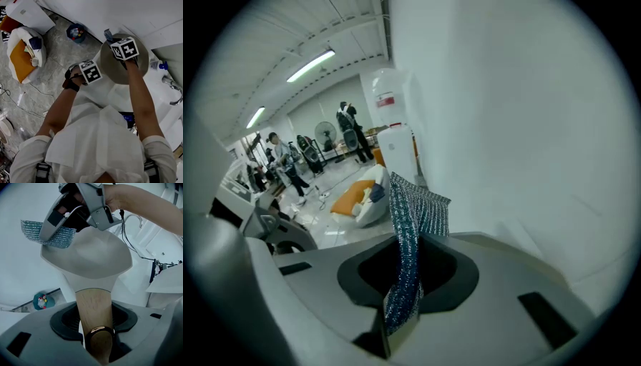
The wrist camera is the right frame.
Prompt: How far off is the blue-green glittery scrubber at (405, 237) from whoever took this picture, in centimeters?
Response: About 9.1 centimeters.

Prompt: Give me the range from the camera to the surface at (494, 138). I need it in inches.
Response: About 6.9 inches.

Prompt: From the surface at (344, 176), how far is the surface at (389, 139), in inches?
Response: About 76.3 inches.

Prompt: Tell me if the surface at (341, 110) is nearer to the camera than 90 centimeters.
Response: No.

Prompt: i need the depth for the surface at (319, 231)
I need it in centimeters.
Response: About 111.0 centimeters.

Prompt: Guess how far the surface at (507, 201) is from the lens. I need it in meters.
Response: About 0.179 meters.

